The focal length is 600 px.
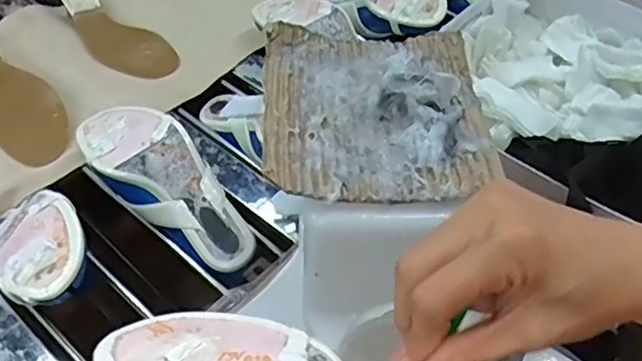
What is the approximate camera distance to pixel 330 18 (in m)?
0.743

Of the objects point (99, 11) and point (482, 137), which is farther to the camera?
point (99, 11)

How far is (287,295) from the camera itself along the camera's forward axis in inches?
20.66

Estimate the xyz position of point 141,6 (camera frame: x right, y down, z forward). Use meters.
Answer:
(-0.261, -0.253, 0.879)

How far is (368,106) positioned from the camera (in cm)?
43.7

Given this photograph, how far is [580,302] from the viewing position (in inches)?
9.85

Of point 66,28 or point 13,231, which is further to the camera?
point 66,28

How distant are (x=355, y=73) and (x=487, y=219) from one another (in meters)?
0.232

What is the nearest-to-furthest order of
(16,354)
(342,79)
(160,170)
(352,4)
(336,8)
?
1. (342,79)
2. (16,354)
3. (160,170)
4. (336,8)
5. (352,4)

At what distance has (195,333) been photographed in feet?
0.992

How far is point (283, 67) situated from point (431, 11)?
13.83 inches

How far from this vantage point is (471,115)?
431 millimetres

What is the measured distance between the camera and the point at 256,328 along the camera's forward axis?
303 millimetres

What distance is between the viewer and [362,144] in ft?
1.367

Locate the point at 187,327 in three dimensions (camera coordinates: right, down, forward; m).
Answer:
(-0.068, 0.075, 0.306)

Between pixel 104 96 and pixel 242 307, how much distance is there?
369mm

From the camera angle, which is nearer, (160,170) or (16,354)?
(16,354)

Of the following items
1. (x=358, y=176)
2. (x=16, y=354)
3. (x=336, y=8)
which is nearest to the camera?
(x=358, y=176)

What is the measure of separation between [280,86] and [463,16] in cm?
27.8

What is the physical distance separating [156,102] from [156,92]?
0.018 m

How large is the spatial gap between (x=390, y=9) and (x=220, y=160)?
11.62 inches

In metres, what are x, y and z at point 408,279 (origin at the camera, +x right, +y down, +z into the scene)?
(0.039, 0.044, 0.269)

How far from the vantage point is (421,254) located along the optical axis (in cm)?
26.9
